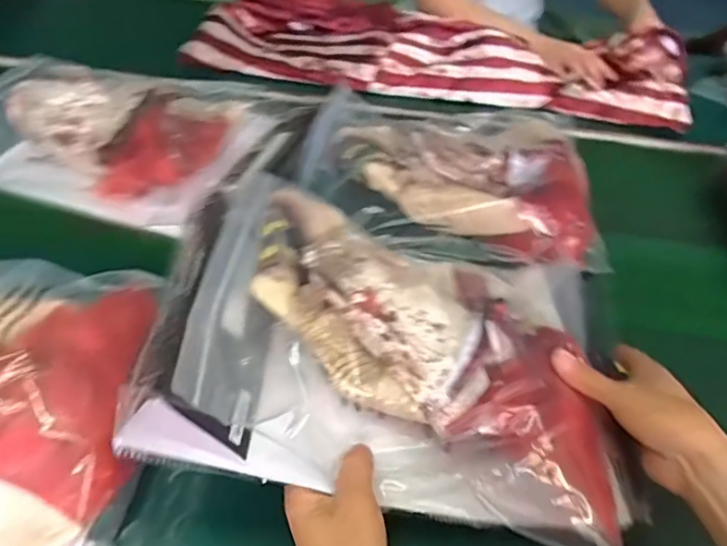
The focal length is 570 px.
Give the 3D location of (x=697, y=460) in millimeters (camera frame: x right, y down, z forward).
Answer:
(236, 132, 389)

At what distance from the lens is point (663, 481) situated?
0.414 metres

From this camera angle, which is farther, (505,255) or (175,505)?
(505,255)

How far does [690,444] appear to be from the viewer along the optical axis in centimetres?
39.5

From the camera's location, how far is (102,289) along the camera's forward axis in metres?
0.538

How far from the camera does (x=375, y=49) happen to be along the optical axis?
0.965 m

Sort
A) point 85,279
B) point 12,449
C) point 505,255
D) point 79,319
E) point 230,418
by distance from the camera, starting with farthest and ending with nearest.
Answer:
point 505,255 > point 85,279 > point 79,319 > point 12,449 > point 230,418

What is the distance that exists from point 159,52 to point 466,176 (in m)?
0.927

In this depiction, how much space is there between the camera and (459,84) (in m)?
0.921

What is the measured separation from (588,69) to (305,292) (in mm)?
735

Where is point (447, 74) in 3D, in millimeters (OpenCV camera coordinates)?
(136, -318, 919)

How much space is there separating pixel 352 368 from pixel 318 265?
10.7 centimetres

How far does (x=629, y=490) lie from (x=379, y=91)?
703mm

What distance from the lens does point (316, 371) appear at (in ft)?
1.412

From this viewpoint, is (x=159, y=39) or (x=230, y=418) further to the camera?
(x=159, y=39)

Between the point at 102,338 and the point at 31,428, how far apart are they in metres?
0.087

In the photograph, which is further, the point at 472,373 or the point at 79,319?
the point at 79,319

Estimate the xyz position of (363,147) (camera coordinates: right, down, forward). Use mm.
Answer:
(1, -170, 776)

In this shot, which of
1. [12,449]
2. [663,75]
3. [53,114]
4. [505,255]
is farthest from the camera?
[663,75]

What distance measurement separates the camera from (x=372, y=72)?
934mm

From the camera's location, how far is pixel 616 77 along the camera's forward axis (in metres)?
0.967

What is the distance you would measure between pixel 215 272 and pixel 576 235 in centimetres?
41.6

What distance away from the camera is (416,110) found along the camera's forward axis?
36.10 inches
